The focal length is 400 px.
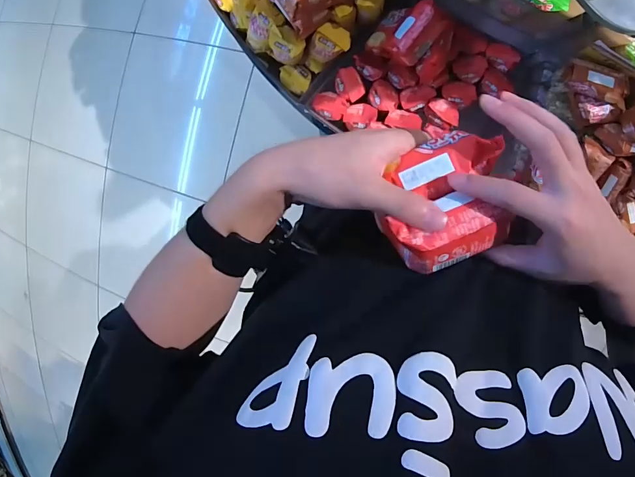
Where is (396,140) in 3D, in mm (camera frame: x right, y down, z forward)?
(59, -73, 292)

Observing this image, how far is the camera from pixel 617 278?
0.24 meters

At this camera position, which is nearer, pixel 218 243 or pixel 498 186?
pixel 498 186

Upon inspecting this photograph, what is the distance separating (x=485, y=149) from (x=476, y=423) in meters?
0.20

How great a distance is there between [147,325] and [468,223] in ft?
0.87

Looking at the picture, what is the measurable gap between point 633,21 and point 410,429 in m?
0.48

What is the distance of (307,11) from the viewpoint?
0.47 m

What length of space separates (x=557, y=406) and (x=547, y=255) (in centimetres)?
12.8

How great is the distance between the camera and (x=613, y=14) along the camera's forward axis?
306 millimetres

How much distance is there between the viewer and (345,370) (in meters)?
0.21

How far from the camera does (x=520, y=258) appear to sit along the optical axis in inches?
11.07

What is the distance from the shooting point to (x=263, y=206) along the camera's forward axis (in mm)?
293

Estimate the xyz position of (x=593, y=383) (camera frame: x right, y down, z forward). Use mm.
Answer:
(167, 94, 193)

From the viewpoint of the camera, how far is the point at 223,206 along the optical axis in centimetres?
29.6

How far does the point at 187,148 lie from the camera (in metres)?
4.33

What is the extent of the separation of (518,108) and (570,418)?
0.660 feet

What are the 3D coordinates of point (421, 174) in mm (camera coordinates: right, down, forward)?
(76, -47, 286)

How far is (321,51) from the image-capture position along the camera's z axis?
558mm

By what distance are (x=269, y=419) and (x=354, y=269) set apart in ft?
0.48
